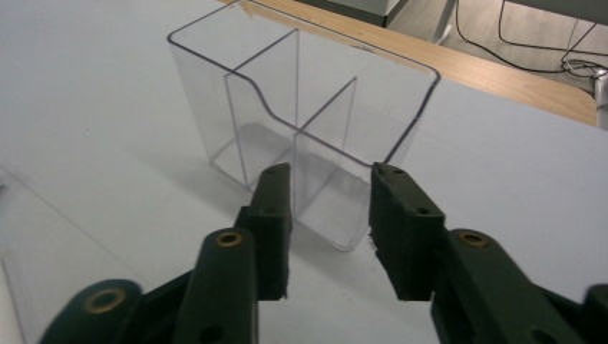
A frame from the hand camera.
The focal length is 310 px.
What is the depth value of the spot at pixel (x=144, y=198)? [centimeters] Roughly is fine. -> 22 cm
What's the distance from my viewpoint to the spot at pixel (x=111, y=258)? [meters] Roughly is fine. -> 0.19 m
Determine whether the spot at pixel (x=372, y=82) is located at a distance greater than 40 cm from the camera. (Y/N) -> N
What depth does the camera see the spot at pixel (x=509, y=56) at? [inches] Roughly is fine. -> 58 in
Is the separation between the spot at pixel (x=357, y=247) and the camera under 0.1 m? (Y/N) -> N
